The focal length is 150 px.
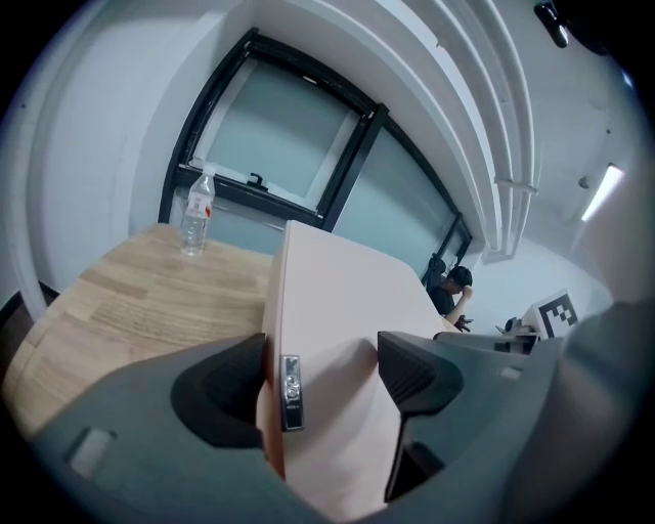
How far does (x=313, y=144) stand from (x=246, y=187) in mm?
471

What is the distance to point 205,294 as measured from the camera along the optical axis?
25.7 centimetres

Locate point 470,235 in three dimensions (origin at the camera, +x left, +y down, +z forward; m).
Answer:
(-2.414, -0.400, 2.055)

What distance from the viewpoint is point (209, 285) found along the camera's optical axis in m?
0.285

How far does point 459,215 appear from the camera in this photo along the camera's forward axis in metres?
1.628

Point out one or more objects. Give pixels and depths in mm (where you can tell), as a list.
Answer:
- small metal clip (291,391)
- bottle (194,213): 295 mm
- folder (337,298)

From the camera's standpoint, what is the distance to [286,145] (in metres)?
0.749

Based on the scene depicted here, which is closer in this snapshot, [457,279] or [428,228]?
[457,279]

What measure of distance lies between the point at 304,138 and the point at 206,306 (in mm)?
960

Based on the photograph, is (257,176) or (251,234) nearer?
(257,176)

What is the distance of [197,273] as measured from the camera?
11.50 inches

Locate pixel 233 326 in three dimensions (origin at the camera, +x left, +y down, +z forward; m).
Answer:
(0.161, 0.116, 0.231)

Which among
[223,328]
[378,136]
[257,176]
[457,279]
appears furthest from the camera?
[457,279]

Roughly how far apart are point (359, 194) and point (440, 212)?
121.1 centimetres

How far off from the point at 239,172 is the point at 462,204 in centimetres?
216.5

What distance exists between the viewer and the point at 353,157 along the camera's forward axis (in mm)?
837

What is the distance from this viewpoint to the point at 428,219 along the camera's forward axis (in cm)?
149.9

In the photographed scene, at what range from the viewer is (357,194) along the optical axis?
3.471 ft
